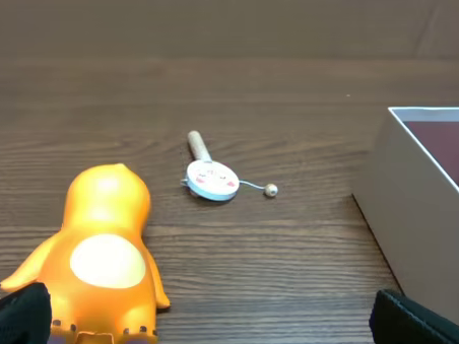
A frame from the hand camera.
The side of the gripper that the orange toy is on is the left.
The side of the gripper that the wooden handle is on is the left.
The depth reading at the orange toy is 0.17m.
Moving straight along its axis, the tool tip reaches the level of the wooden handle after 0.26m.
